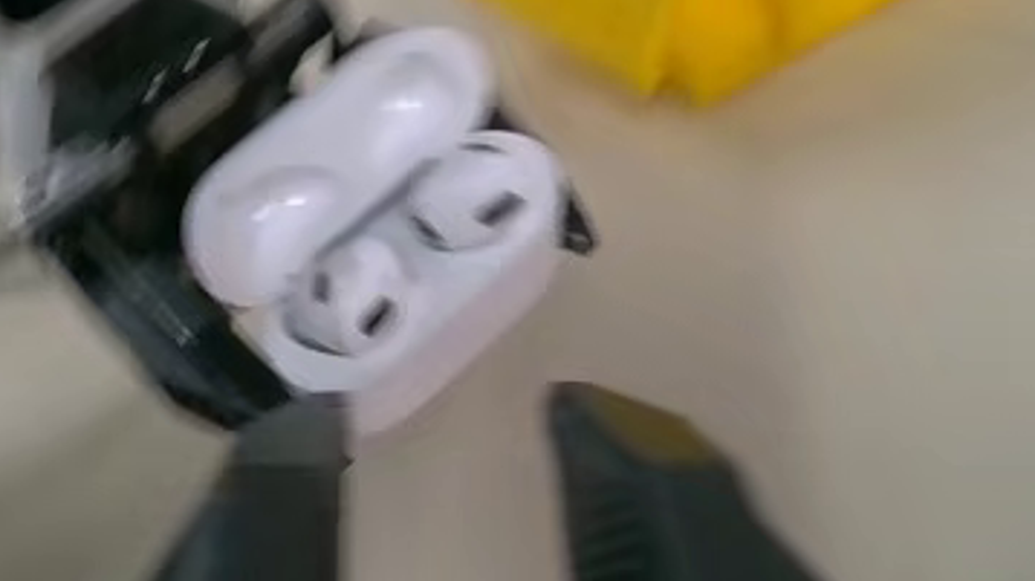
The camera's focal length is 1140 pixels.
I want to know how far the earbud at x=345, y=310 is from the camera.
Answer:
around 0.177 m
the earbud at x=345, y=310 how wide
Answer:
around 0.020 m
